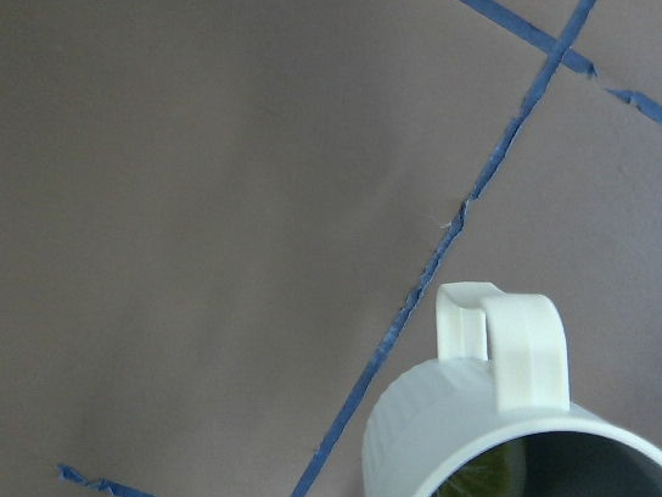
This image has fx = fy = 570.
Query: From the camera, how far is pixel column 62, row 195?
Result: 34.1cm
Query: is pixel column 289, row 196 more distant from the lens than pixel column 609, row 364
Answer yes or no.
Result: no
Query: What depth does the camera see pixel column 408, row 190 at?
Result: 35.9cm
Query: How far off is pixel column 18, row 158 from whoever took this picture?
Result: 33.3cm
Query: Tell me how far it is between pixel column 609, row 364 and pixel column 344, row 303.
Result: 20.1cm
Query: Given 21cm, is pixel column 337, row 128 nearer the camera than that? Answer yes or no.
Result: no
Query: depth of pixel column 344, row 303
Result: 37.7cm
